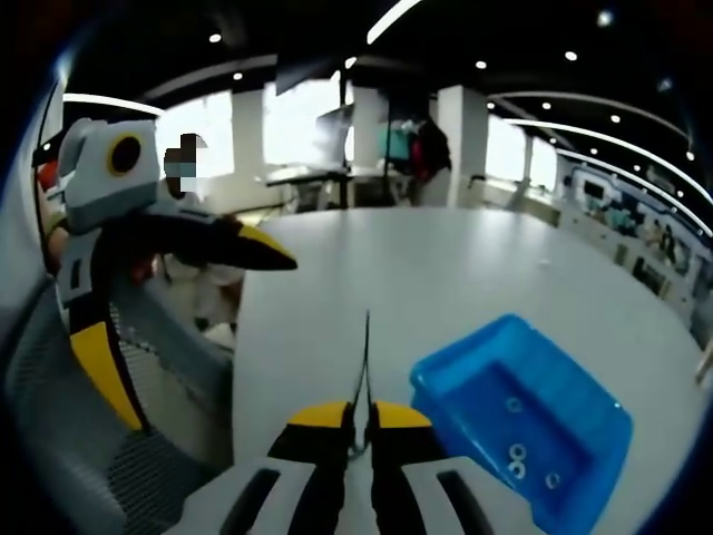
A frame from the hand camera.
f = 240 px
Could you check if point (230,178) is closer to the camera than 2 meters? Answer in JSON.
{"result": false}
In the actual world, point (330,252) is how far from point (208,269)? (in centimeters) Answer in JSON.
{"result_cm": 56.4}
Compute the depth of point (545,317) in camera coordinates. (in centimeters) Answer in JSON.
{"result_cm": 25.6}
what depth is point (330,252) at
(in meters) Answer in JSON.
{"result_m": 0.413}
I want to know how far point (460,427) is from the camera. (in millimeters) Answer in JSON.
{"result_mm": 100}
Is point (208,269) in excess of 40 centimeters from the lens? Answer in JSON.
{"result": true}
